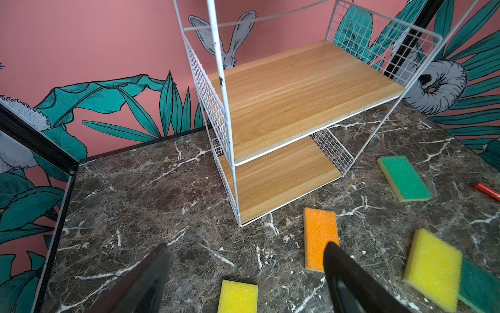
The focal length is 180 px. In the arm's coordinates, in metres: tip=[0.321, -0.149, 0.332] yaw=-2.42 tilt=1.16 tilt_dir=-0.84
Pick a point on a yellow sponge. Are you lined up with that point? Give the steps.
Yellow sponge: at (238, 294)
Going straight down, the gripper lands at: (246, 291)
Offset right in the image ~ -0.015 m
Offset up in the image ~ -0.004 m
Image right, in the arm's axes = (cos(yaw), sin(yaw)) = (cos(-2.42), sin(-2.42)) = (-0.751, -0.661)
Image up, in the arm's axes = (-sin(yaw), cos(yaw)) = (0.661, -0.751)
Move = offset right * image right + offset up * image up = -0.015 * (-0.751, -0.661) + (-0.004) * (0.661, -0.751) = (0.009, 0.013) m
Target = tip + move = (0.321, -0.149) + (0.009, 0.013) = (0.330, -0.136) m
Distance to move = sqrt(0.009**2 + 0.013**2) = 0.016 m
Lined up (within 0.02 m)? 0.016 < 0.02, so yes
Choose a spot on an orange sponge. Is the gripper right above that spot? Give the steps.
Orange sponge: at (320, 220)
Going straight down, the gripper lands at: (246, 291)
Offset right in the image ~ 0.167 m
Offset up in the image ~ 0.118 m
Image right, in the arm's axes = (cos(yaw), sin(yaw)) = (cos(-2.42), sin(-2.42)) = (-0.751, -0.661)
Image up, in the arm's axes = (-sin(yaw), cos(yaw)) = (0.661, -0.751)
Move = offset right * image right + offset up * image up = 0.167 * (-0.751, -0.661) + 0.118 * (0.661, -0.751) = (-0.047, -0.199) m
Target = tip + move = (0.321, -0.149) + (-0.047, -0.199) = (0.274, -0.348) m
Distance to move = sqrt((-0.047)**2 + (-0.199)**2) = 0.204 m
Lined up (within 0.02 m)? 0.204 >= 0.02, so no
